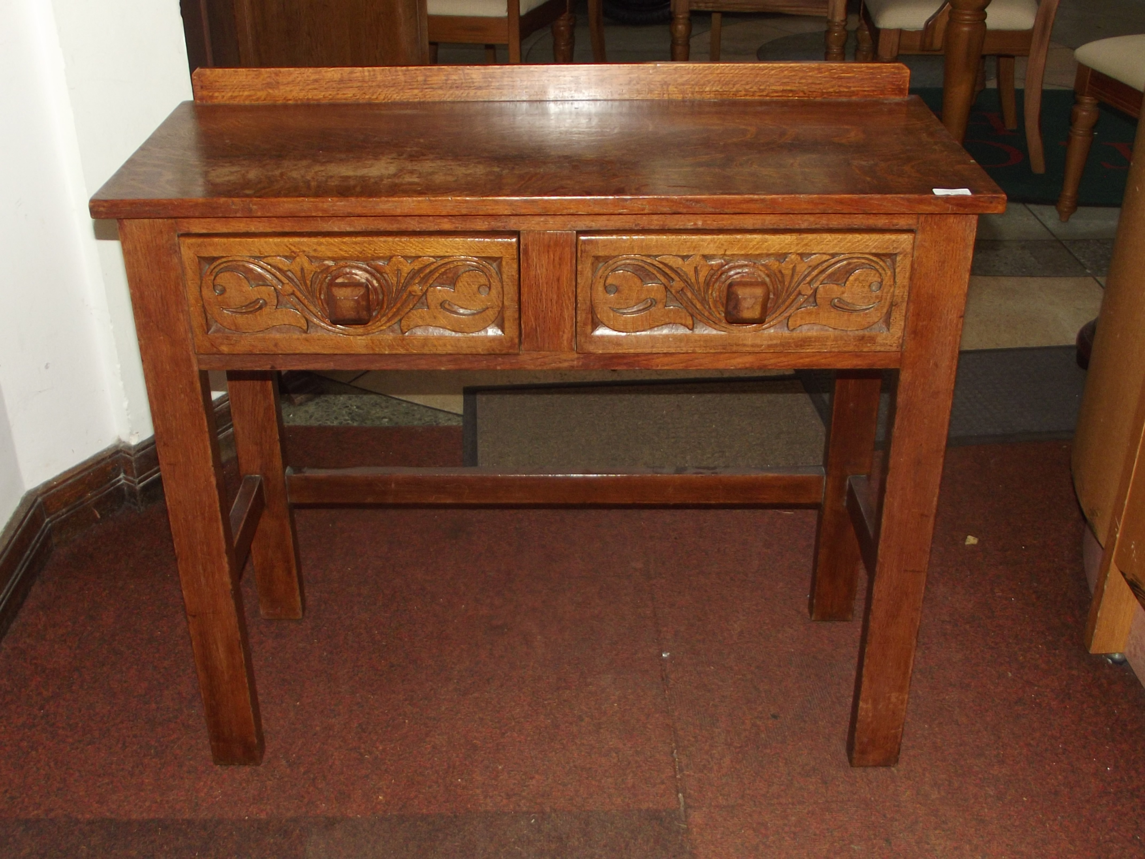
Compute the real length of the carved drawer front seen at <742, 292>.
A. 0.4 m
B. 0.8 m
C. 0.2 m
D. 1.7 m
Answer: A
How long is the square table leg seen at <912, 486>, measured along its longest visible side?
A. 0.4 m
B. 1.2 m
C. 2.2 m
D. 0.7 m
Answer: D
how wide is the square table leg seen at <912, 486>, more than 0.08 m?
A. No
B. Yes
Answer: A
